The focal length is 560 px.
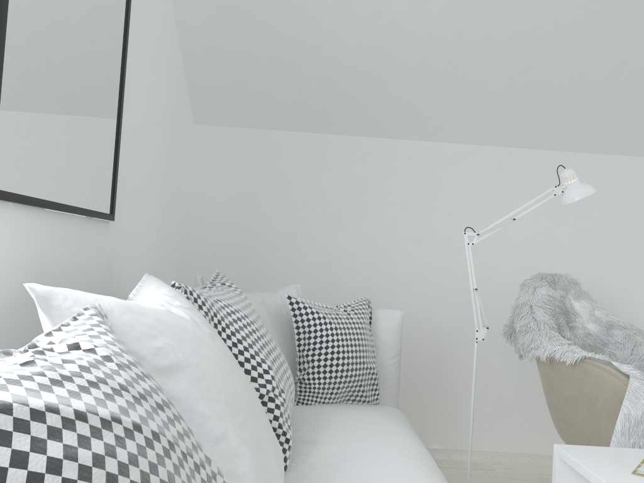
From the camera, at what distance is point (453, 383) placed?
2.96 m

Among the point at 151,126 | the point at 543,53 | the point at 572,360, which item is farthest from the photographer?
the point at 543,53

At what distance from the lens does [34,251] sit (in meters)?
1.30

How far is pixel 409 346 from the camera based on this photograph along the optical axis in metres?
2.96

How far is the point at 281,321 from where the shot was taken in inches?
79.6

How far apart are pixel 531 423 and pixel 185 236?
2082 mm

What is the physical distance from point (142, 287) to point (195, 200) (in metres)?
1.77

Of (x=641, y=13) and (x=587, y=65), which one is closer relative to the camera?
(x=641, y=13)

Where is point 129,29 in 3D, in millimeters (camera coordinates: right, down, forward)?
(-639, -706, 1856)

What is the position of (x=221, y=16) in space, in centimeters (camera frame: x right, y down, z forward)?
(-43, -97, 240)

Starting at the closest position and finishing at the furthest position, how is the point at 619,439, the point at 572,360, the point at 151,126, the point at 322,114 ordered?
1. the point at 619,439
2. the point at 572,360
3. the point at 151,126
4. the point at 322,114

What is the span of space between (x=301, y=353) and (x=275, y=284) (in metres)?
1.01

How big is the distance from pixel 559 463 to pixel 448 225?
1.67 metres

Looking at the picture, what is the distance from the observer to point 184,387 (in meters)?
0.89

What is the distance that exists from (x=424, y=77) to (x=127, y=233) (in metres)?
1.54

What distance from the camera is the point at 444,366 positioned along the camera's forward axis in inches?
117

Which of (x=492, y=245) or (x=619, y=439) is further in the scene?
(x=492, y=245)

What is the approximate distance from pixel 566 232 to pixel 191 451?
2780 millimetres

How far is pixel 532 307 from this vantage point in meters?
2.30

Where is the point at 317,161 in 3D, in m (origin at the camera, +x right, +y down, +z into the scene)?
(-0.03, -0.43, 2.97)

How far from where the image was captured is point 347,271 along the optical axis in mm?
2958

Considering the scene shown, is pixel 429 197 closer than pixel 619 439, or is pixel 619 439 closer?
pixel 619 439

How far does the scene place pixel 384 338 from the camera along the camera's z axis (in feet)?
7.33
